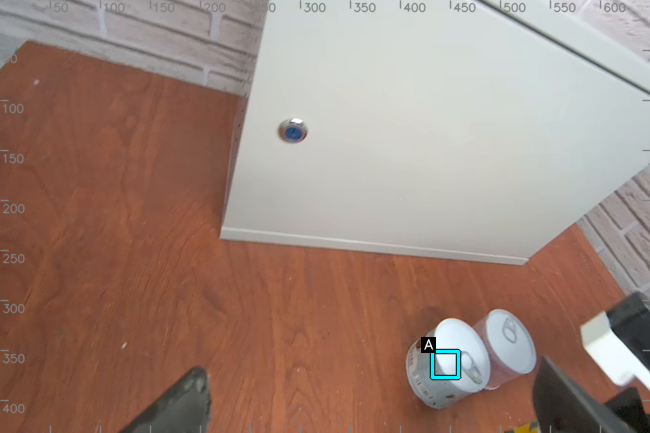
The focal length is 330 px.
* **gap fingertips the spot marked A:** 30.1 centimetres.
